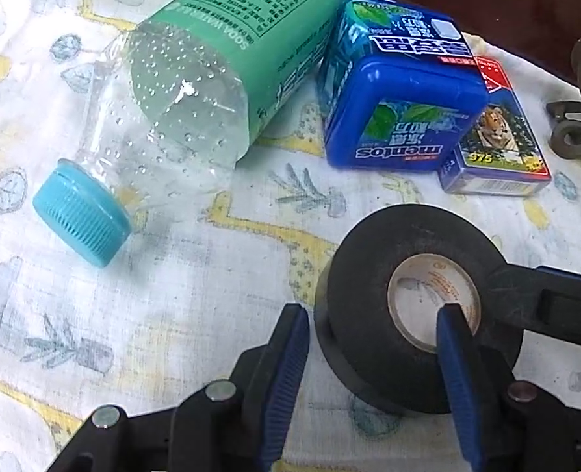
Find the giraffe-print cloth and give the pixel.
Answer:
(52,311)

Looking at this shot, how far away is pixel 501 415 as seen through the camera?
0.217 feet

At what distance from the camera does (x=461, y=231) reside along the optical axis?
127 mm

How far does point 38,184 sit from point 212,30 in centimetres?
8.7

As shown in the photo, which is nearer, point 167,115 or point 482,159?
point 167,115

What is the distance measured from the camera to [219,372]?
0.116m

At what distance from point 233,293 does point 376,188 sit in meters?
0.070

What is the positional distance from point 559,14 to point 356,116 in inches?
6.09

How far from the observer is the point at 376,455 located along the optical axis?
0.360ft

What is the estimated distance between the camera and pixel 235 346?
12.0 cm

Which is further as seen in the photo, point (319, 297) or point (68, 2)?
point (68, 2)

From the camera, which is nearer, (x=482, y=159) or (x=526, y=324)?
(x=526, y=324)

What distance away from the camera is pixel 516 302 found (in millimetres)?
98

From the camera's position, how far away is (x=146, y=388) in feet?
0.359

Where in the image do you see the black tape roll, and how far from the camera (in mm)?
[416, 304], 126 mm

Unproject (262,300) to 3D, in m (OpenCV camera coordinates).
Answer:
(-0.009, 0.021, 0.128)

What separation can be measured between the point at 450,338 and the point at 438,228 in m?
0.045

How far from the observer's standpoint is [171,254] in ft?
0.423

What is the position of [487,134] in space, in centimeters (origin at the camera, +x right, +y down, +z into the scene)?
(8.8, -4.6, 16.0)
